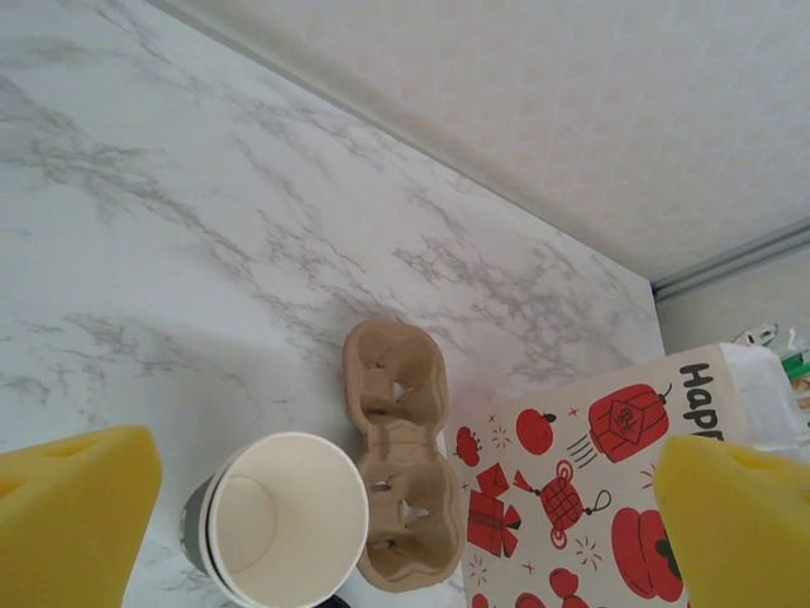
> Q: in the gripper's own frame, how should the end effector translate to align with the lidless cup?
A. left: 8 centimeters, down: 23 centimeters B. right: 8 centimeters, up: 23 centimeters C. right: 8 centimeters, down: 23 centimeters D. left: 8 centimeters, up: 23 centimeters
A
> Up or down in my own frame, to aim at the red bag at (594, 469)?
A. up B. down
B
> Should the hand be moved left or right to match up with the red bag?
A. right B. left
A
